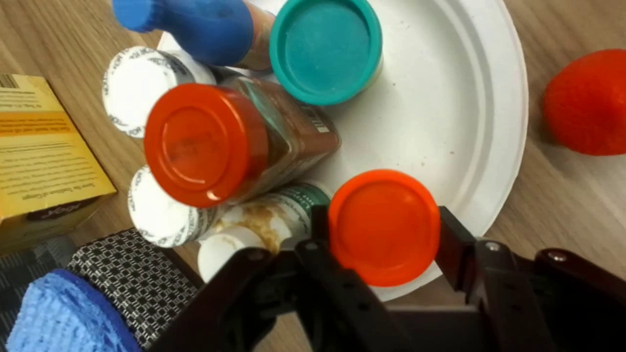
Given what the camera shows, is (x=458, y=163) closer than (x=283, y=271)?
No

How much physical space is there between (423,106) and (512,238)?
87mm

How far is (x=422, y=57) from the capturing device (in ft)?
0.638

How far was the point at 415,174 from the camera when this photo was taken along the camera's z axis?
0.206 meters

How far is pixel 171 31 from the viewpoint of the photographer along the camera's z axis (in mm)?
139

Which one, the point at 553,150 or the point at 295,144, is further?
the point at 553,150

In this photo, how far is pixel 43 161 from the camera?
0.245 m

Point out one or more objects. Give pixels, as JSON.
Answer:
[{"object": "white-capped bottle", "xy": [225, 249]}]

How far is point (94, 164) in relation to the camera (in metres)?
0.275

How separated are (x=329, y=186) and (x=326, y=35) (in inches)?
3.73

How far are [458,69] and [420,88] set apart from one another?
0.021 metres

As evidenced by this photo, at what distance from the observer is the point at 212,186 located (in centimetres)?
12.4

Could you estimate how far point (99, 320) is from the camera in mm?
202

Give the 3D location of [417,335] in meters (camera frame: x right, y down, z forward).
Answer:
(0.025, 0.038, 0.086)

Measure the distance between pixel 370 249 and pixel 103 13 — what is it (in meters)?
0.254

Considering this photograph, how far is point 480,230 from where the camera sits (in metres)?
0.183

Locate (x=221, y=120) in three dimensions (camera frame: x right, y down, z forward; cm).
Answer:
(-3.1, -1.9, 11.8)

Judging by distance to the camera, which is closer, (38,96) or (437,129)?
(437,129)
